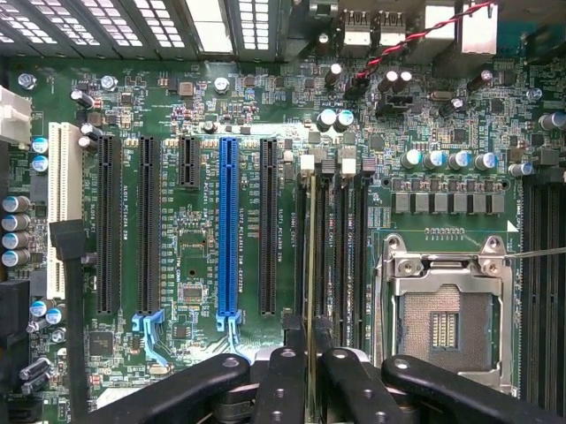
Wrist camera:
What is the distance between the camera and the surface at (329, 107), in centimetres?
About 18.7 centimetres.
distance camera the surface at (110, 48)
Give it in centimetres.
About 17.1 centimetres.
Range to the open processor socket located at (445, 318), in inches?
About 7.4 inches.
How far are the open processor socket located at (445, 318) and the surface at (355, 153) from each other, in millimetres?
About 102 millimetres.
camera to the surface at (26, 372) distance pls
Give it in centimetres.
About 17.0 centimetres.
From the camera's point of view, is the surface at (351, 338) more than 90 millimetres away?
Yep.
